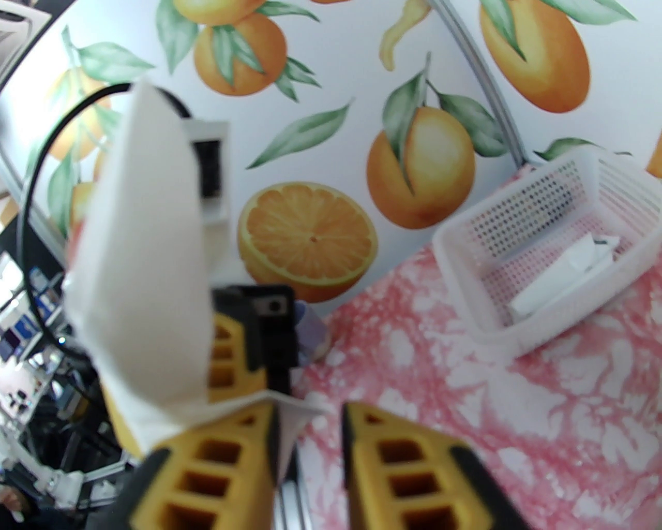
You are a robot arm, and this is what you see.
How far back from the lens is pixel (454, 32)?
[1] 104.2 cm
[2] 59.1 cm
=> 2
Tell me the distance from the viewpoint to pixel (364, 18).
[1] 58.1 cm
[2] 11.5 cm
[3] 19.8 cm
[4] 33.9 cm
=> 1
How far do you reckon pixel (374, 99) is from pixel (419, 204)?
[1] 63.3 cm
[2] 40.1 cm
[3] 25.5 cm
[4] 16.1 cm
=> 3
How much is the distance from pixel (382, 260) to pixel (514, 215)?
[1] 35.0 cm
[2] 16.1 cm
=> 1
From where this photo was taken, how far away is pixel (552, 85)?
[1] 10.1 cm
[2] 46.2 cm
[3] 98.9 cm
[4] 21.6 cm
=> 2
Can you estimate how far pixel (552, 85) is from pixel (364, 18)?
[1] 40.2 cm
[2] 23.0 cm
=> 1
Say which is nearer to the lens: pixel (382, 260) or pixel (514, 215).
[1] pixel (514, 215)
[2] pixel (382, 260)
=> 1
